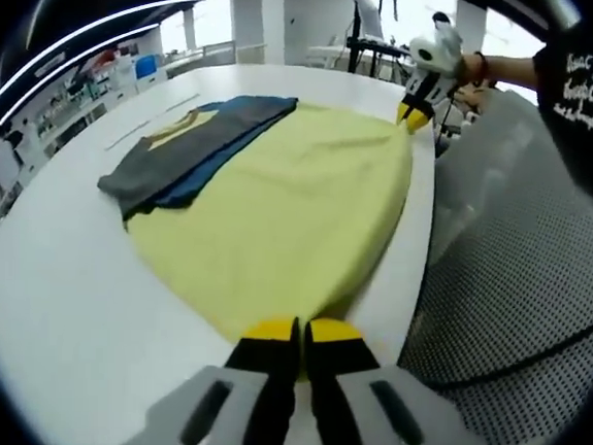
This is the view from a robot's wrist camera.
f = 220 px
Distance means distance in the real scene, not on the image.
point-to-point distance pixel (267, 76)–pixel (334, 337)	27.5 inches
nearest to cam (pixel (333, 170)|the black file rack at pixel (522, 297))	black file rack not found
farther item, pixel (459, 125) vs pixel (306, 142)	pixel (459, 125)
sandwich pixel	no sandwich visible
